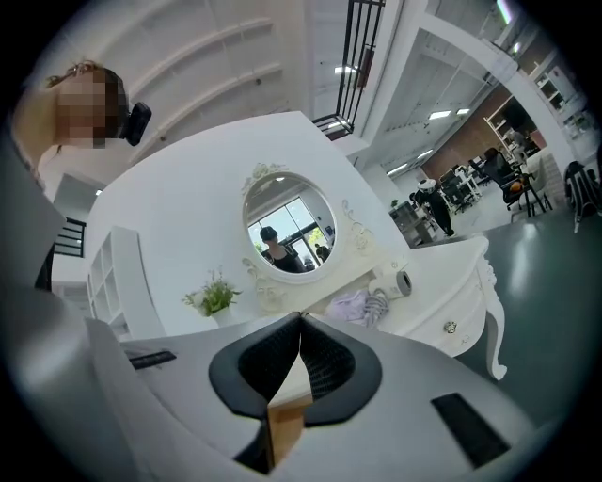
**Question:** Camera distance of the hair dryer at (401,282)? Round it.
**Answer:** 33 cm

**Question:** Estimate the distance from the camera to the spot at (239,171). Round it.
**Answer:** 77 cm

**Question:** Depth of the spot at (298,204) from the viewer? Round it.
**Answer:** 76 cm

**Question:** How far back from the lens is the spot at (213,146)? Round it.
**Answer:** 84 cm

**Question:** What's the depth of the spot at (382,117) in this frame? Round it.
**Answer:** 176 cm

